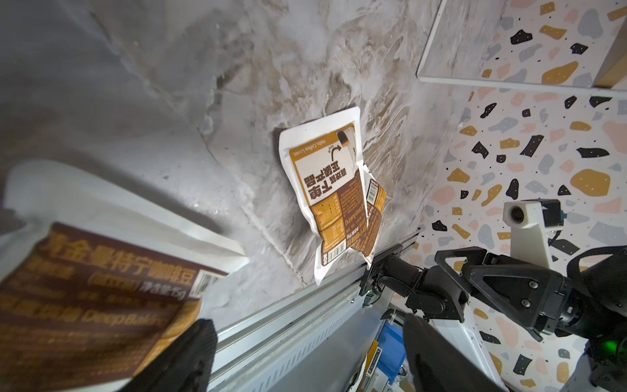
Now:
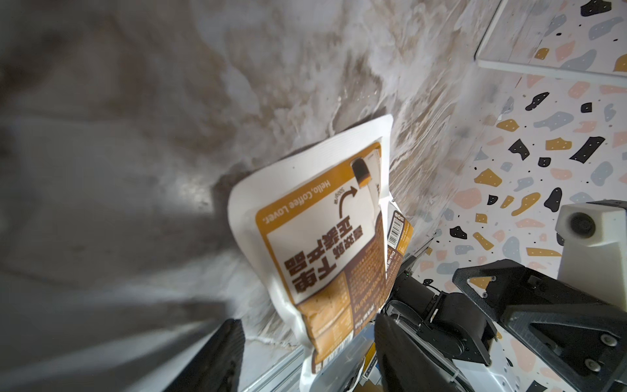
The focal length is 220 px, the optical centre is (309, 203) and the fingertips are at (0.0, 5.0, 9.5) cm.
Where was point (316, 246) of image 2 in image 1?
[320, 173]
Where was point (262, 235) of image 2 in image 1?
[292, 161]
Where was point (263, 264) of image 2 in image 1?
[293, 178]
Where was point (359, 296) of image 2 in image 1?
[347, 214]
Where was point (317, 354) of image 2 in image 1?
[324, 244]
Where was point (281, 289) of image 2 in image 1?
[302, 195]
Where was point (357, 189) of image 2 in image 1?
[341, 147]
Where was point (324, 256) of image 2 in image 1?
[324, 180]
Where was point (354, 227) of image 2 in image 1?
[341, 168]
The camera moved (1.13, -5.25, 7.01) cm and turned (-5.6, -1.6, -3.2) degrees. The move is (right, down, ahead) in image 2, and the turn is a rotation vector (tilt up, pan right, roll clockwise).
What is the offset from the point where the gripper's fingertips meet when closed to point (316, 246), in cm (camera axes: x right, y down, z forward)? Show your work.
In image 1: (320, 173)
Lens distortion: small
Corrected for the turn = (320, 173) rotated by (5.6, 1.6, 3.2) degrees = (329, 152)
Shift in y = 152 - 246 = -94 px
Pixels from centre = 152 - 203 = -51 px
Depth = (focal length × move down - pixels from centre × move ahead) / shift = (220 × (-5.25) - (-51) × 7.01) / (-94) = (-1155 - (-357.51)) / (-94) = -797.49 / (-94) = 8.5 cm
Right of the camera ≈ 0.3 cm
Down from the camera ≈ 1.5 cm
From the fingertips = (right, down, depth) - fingertips = (0.3, 1.5, 8.5) - (0.0, 5.0, 9.5) = (0.3, -3.5, -1.0) cm
Between the fingers? no
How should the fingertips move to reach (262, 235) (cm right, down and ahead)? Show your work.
In image 1: (292, 161)
Lens distortion: small
Corrected for the turn = (292, 161) rotated by (5.6, 1.6, 3.2) degrees = (301, 138)
Shift in y = 138 - 235 = -97 px
Pixels from centre = 138 - 203 = -65 px
Depth = (focal length × move down - pixels from centre × move ahead) / shift = (220 × (-5.25) - (-65) × 7.01) / (-97) = (-1155 - (-455.65)) / (-97) = -699.35 / (-97) = 7.2 cm
Right of the camera = (x - centre x) × depth / focal length = (262 - 309) × 7.2 / 220 = -1.5 cm
Down from the camera = (y - centre y) × depth / focal length = (235 - 203) × 7.2 / 220 = 1.0 cm
From the fingertips = (right, down, depth) - fingertips = (-1.5, 1.0, 7.2) - (0.0, 5.0, 9.5) = (-1.5, -4.0, -2.3) cm
Between the fingers? no
